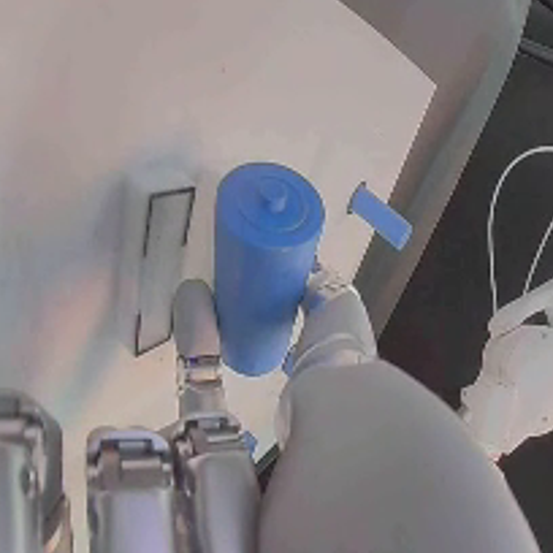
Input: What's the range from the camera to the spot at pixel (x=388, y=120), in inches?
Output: Roughly 9.9 in.
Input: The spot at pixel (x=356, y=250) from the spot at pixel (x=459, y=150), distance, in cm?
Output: Approximately 32.1 cm.
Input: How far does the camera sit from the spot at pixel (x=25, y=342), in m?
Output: Looks like 0.103 m.
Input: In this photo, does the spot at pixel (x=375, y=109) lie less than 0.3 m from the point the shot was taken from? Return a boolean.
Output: true
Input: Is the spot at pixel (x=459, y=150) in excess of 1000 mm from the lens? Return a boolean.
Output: false
